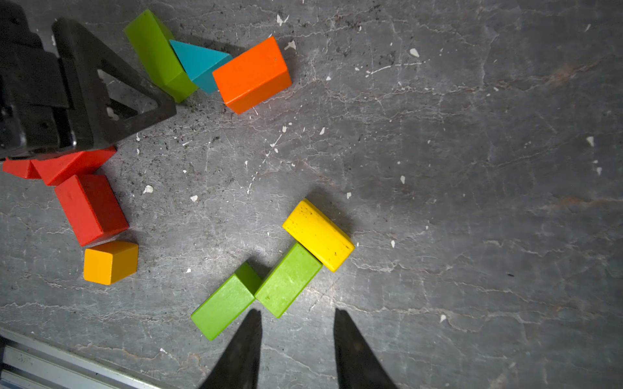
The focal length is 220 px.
the orange block seen at column 254, row 76 left-right relation to gripper: left
TCP to the red block seen at column 85, row 195 along tool axis (centimeters): 12.0
forward distance from the gripper tips along the gripper's axis to the green block seen at column 232, row 297 (centimeters): 7.2
the green block seen at column 232, row 297 sideways correction (centimeters; count right as positive): -6.2
fingertip plane to the yellow block seen at column 308, row 224 (centimeters): 9.3
the orange block seen at column 254, row 76 camera depth (centimeters): 18.0
